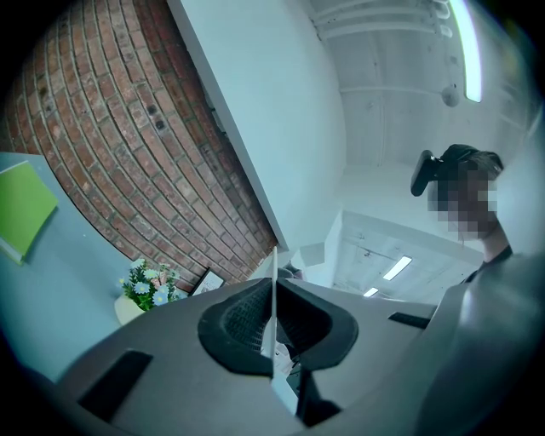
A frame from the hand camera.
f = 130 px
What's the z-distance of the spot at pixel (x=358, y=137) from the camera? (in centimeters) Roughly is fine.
144 centimeters

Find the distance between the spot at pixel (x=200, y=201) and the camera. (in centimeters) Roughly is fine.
56 centimeters

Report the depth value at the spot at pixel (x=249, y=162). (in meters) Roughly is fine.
0.57 meters

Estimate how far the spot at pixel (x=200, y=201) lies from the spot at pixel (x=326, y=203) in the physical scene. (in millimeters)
1148 millimeters

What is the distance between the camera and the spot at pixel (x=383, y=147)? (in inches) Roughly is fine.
53 inches

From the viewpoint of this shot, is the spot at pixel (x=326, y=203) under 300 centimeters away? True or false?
True

